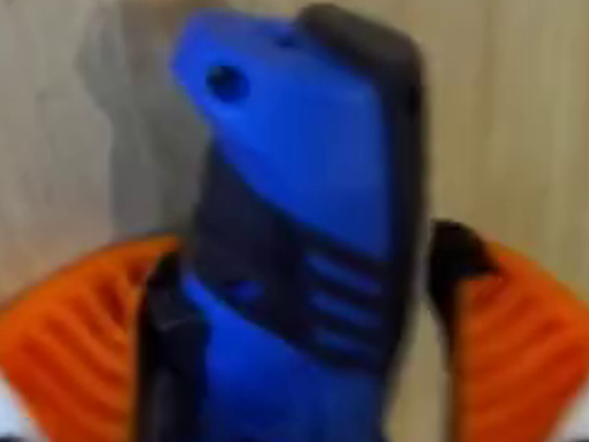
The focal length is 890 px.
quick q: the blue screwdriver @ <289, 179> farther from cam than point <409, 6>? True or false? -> False.
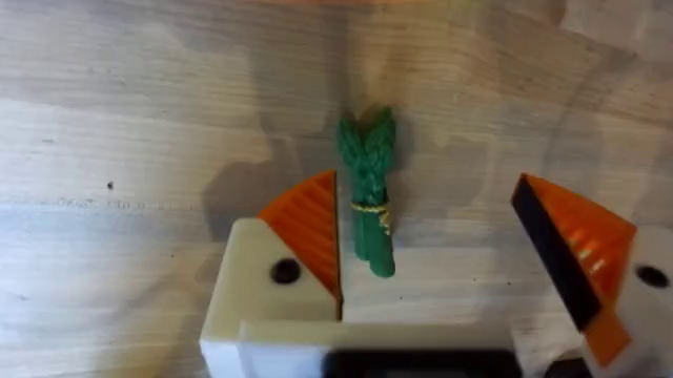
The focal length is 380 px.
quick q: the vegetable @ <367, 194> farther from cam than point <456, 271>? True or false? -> False.
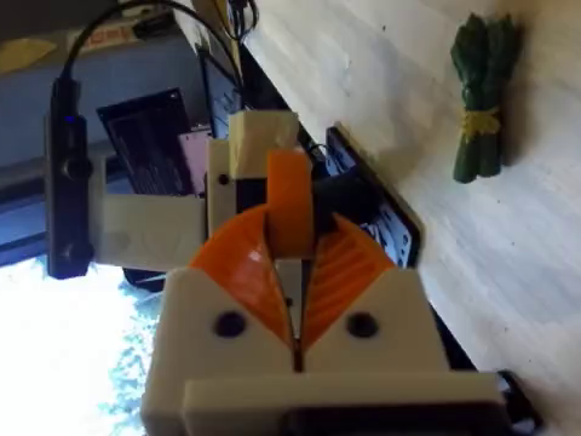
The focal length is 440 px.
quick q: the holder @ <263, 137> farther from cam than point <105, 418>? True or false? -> False.
